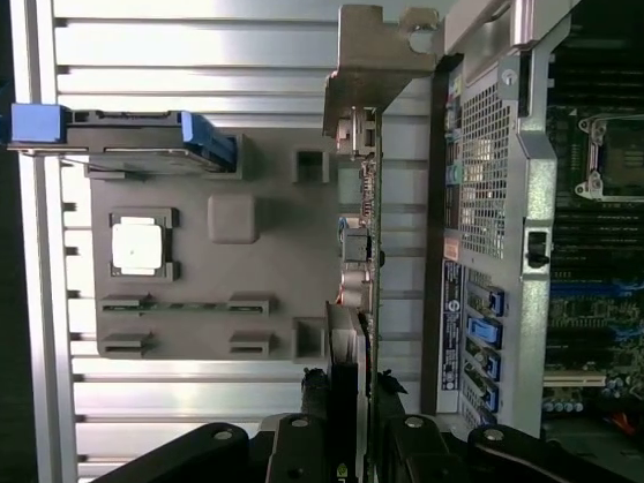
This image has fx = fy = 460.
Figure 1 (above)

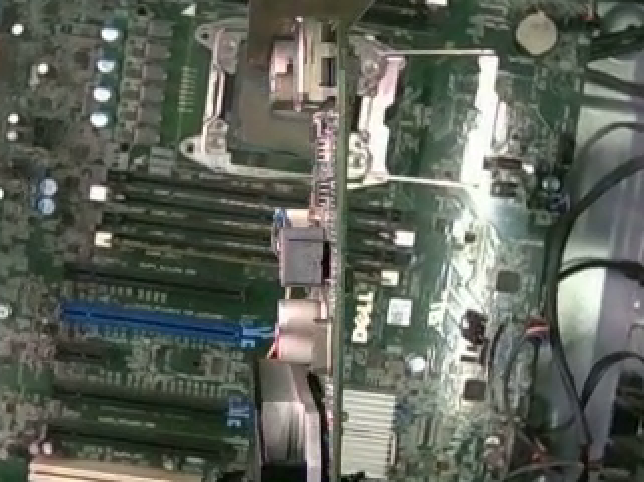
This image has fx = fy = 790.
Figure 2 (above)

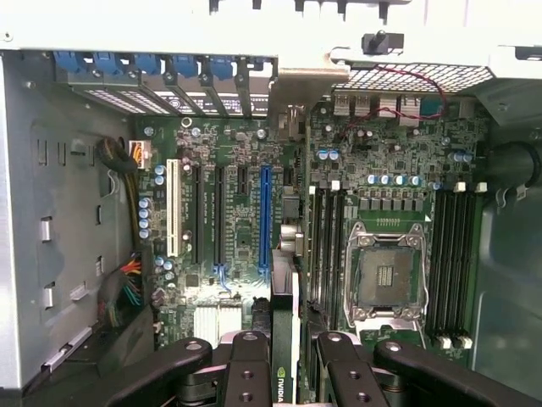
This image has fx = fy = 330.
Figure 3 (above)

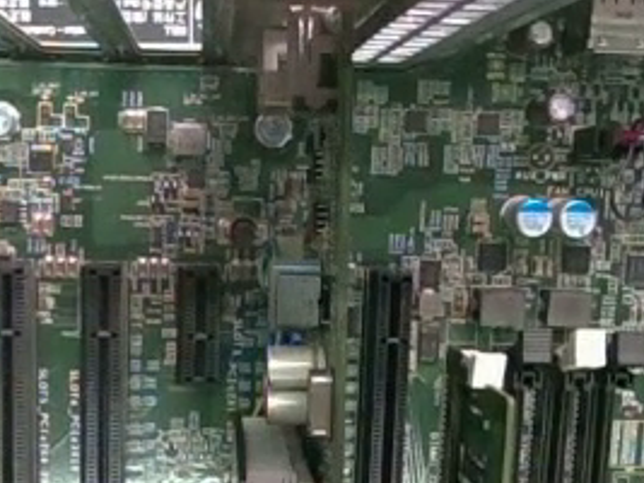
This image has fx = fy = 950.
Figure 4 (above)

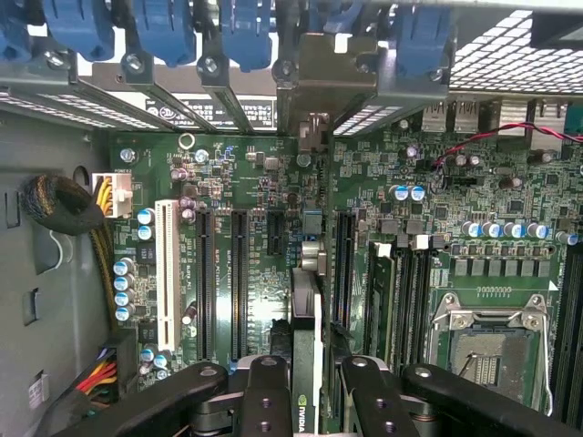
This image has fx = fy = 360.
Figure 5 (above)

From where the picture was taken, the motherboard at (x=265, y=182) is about 20.8 cm away.
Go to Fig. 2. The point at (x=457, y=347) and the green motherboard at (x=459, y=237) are 5.6 cm apart.
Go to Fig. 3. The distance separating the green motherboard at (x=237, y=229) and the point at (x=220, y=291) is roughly 6.1 cm.
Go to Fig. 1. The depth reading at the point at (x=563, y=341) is 40.4 cm.
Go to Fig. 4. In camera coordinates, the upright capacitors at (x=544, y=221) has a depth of 20.9 cm.
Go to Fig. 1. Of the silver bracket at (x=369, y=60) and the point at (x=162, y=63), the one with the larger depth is the point at (x=162, y=63).
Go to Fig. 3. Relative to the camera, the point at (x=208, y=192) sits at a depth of 30.4 cm.
